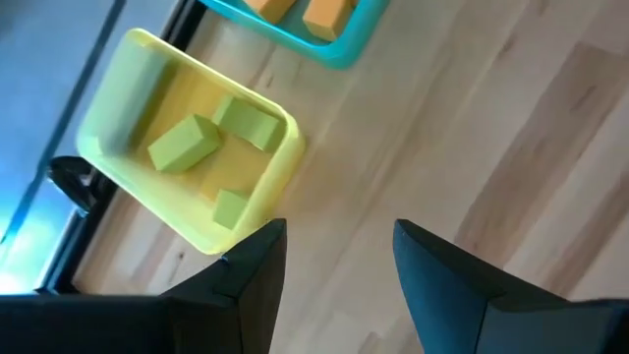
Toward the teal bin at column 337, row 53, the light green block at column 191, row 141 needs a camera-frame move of 13.1 cm right, 6.0 cm up and 5.2 cm back.
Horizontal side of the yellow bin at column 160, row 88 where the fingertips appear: right
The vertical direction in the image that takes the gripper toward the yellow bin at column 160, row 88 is up.
